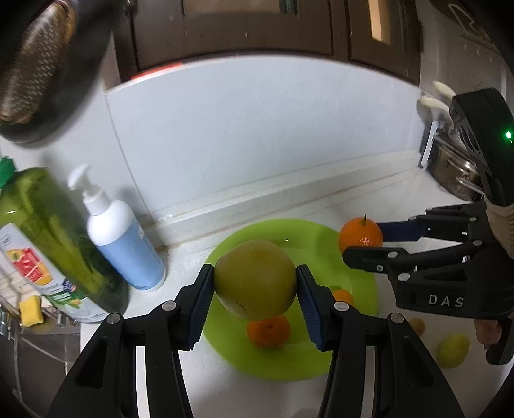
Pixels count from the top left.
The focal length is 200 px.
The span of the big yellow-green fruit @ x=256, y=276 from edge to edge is 46 millimetres.
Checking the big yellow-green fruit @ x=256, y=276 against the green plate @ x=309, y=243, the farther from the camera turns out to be the green plate.
